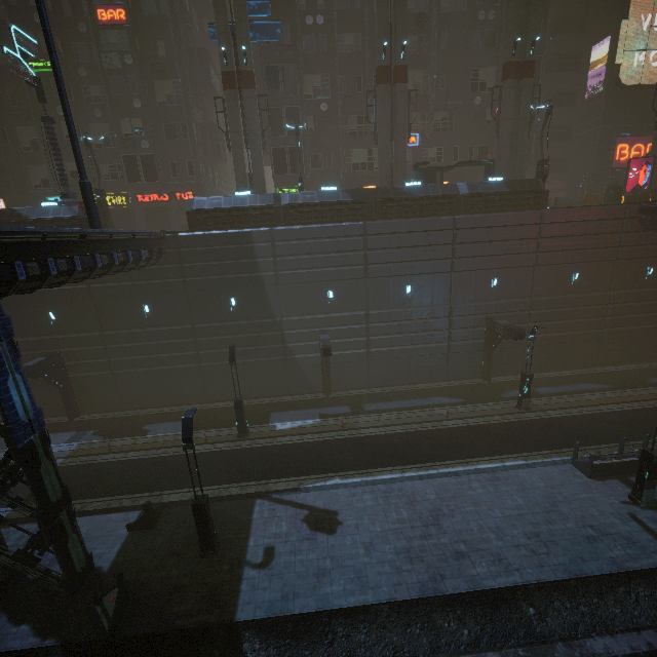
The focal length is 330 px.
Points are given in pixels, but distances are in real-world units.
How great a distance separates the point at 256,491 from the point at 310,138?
1130 inches

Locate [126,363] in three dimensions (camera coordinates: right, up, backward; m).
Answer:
(-13.91, -2.44, -22.66)

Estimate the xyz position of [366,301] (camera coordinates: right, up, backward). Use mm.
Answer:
(2706, 1912, -23094)

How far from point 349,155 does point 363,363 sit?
19678 millimetres

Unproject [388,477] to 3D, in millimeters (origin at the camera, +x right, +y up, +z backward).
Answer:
(2881, -7165, -15758)

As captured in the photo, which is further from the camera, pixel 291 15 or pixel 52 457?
pixel 291 15

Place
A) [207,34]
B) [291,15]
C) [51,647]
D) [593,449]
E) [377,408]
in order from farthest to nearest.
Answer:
[207,34]
[291,15]
[377,408]
[593,449]
[51,647]

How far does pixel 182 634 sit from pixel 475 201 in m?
26.0

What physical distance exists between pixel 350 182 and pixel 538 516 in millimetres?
28253

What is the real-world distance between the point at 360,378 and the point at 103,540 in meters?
16.8

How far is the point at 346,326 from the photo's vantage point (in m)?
23.2

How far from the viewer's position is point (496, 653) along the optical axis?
30.8ft

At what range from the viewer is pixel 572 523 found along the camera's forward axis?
1283 centimetres

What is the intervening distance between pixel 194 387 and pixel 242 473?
940 centimetres

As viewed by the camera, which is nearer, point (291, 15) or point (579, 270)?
point (579, 270)

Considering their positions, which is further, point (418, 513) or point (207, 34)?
point (207, 34)

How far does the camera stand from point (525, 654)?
30.6 ft

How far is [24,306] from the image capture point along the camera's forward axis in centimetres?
2130

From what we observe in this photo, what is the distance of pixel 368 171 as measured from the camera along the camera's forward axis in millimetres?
30844

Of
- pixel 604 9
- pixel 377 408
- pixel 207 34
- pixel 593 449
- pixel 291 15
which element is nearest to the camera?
pixel 593 449

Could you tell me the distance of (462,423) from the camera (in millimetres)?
19656

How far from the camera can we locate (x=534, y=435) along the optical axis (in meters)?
18.1

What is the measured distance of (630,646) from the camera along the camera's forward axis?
936 cm
